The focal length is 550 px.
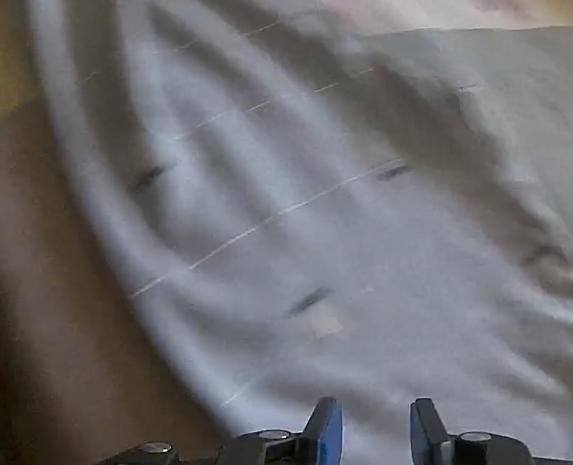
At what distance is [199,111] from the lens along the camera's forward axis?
23.6cm

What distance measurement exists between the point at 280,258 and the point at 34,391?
0.342ft

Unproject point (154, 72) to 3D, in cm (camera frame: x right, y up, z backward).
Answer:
(-6.2, 7.3, -23.9)

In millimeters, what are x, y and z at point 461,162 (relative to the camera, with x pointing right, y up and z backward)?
(90, 38, -273)

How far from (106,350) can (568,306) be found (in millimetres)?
215

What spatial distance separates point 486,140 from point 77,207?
20.9 cm

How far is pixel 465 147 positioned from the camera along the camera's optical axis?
0.908 ft

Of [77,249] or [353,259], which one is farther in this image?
[353,259]

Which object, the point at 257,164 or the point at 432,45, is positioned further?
the point at 432,45

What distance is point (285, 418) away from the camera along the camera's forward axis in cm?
17.8

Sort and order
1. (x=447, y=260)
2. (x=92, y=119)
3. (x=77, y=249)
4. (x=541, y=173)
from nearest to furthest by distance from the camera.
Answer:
1. (x=77, y=249)
2. (x=92, y=119)
3. (x=447, y=260)
4. (x=541, y=173)

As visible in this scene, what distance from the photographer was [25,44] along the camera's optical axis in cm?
22.7

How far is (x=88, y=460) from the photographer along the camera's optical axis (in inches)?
6.13

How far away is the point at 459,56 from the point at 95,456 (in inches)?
12.82

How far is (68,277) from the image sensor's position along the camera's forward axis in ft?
0.603

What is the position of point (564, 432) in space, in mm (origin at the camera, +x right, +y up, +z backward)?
(122, -89, -208)

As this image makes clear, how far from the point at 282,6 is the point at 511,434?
25.2 cm

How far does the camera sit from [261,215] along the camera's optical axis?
219mm

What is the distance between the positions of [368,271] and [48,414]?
5.35 inches

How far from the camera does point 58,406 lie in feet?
0.532

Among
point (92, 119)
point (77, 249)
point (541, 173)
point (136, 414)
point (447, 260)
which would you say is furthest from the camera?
point (541, 173)

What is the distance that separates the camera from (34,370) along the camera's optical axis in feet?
0.545

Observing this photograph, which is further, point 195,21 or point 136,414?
point 195,21
